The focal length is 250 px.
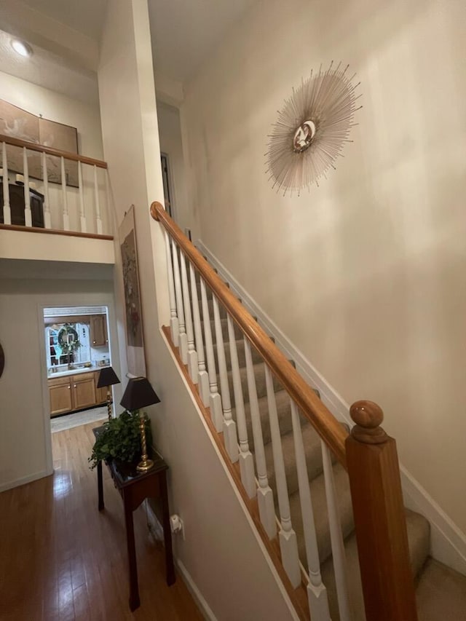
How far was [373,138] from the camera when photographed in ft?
5.20

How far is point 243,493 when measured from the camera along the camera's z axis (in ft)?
3.52

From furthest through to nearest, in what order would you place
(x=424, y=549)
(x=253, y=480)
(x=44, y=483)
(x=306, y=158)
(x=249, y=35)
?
1. (x=44, y=483)
2. (x=249, y=35)
3. (x=306, y=158)
4. (x=424, y=549)
5. (x=253, y=480)

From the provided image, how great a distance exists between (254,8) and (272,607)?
13.3ft

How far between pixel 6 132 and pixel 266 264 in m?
3.51

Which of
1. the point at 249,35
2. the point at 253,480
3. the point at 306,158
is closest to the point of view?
the point at 253,480

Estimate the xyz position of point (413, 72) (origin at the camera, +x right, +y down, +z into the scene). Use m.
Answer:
(1.01, -1.33, 1.41)

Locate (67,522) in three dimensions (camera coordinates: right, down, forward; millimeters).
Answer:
(-1426, 1824, 2170)

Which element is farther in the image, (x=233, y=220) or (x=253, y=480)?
(x=233, y=220)

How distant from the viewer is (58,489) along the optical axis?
8.67ft

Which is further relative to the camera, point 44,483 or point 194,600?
point 44,483

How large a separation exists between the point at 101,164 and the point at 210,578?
11.4 ft

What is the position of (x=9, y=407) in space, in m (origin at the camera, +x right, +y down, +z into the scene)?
(-2.44, 1.06, 2.75)

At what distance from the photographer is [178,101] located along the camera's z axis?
3.20 m

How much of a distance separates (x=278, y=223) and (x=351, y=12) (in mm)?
1367

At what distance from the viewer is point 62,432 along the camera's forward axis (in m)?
4.31

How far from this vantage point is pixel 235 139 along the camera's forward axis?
8.30 feet

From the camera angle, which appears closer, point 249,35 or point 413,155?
point 413,155

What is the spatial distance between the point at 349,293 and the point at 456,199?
72cm

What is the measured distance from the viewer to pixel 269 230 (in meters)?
2.27

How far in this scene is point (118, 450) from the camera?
1706 millimetres

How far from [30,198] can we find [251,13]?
2.72 metres

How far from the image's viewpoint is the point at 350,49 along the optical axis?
1658 millimetres
